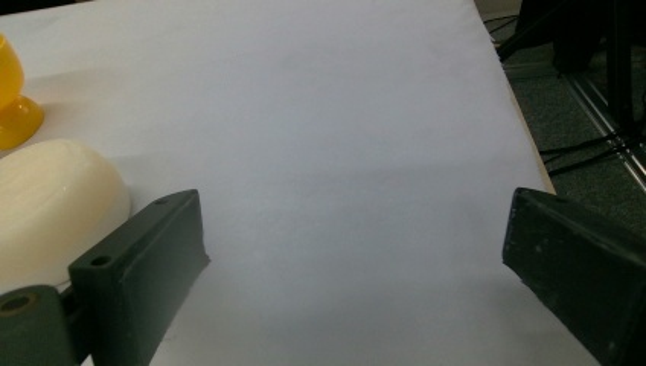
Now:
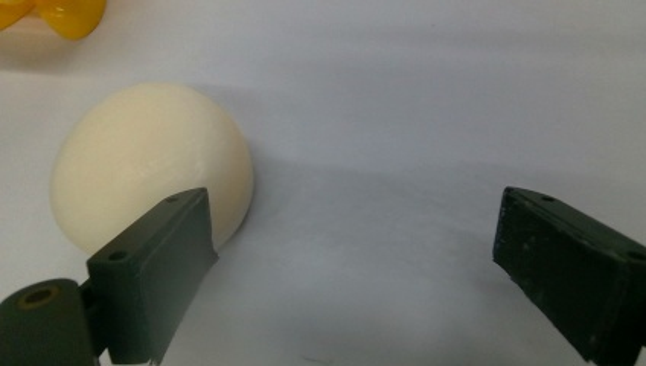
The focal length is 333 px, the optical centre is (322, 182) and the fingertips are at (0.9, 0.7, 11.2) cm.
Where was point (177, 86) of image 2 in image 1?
[80, 145]
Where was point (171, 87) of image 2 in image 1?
[73, 145]
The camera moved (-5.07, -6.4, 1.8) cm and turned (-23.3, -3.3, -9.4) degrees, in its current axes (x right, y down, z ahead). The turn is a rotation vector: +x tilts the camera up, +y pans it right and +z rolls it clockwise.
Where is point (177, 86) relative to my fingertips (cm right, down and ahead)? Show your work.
Match in image 1: (80, 145)
Lens distortion: small
Corrected for the turn = (80, 145) rotated by (23.3, 3.3, 9.4) degrees = (93, -48)
Parallax in y = -48 − 86 = -134 px
Pixels from centre = -48 − 182 = -230 px
Depth = (focal length × move down − pixels from centre × move ahead) / parallax = (333 × (-6.4) − (-230) × 1.8) / (-134) = (-2131.2 − (-414)) / (-134) = -1717.2 / (-134) = 12.8 cm
Right of the camera = (x − centre x) × depth / focal length = (177 − 322) × 12.8 / 333 = -5.6 cm
Down from the camera = (y − centre y) × depth / focal length = (86 − 182) × 12.8 / 333 = -3.7 cm
Offset = (right, down, depth) − fingertips = (-5.6, -3.7, 12.8) − (0.9, 0.7, 11.2) = (-6.5, -4.4, 1.6) cm
Between the fingers? no
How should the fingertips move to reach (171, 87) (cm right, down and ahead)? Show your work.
Match in image 1: (73, 145)
Lens distortion: small
Corrected for the turn = (73, 145) rotated by (23.3, 3.3, 9.4) degrees = (86, -49)
Parallax in y = -49 − 87 = -136 px
Pixels from centre = -49 − 182 = -231 px
Depth = (focal length × move down − pixels from centre × move ahead) / parallax = (333 × (-6.4) − (-231) × 1.8) / (-136) = (-2131.2 − (-415.8)) / (-136) = -1715.4 / (-136) = 12.6 cm
Right of the camera = (x − centre x) × depth / focal length = (171 − 322) × 12.6 / 333 = -5.7 cm
Down from the camera = (y − centre y) × depth / focal length = (87 − 182) × 12.6 / 333 = -3.6 cm
Offset = (right, down, depth) − fingertips = (-5.7, -3.6, 12.6) − (0.9, 0.7, 11.2) = (-6.6, -4.3, 1.4) cm
Between the fingers? no
